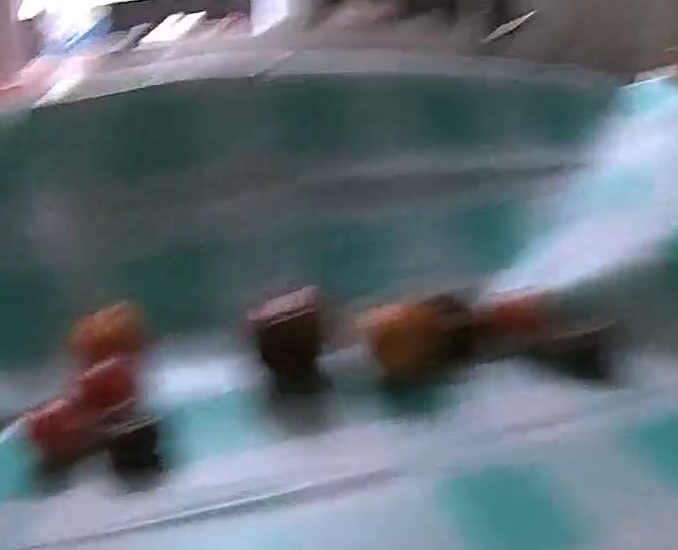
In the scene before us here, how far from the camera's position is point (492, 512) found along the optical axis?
0.235m

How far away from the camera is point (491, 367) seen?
0.347 m

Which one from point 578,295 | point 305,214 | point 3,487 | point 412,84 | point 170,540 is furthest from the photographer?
point 412,84

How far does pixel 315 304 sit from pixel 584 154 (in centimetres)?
28.6

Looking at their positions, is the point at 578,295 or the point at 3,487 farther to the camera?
the point at 578,295

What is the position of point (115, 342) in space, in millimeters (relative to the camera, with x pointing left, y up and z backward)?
(123, -33, -321)

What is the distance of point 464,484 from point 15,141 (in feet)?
1.186

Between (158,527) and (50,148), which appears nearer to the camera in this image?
(158,527)

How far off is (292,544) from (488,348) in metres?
0.183

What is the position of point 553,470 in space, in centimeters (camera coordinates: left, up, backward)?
(-9.7, -8.7, -25.8)

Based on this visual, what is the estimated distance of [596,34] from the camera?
1090 mm

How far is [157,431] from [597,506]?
204mm

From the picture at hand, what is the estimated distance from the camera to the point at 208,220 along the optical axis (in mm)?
399

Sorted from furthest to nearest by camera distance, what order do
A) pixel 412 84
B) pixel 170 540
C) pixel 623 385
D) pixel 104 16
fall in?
pixel 104 16 → pixel 412 84 → pixel 623 385 → pixel 170 540

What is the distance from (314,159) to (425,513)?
10.53 inches

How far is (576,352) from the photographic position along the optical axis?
346mm

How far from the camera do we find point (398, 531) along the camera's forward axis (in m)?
0.228

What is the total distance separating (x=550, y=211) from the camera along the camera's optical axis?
435 mm

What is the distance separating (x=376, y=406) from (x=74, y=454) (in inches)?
6.24

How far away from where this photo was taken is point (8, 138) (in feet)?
1.247

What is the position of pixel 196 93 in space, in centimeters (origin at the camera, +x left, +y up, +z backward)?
(10.2, 13.2, -42.2)

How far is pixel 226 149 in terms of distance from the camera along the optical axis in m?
0.416

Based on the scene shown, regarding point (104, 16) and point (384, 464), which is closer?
point (384, 464)
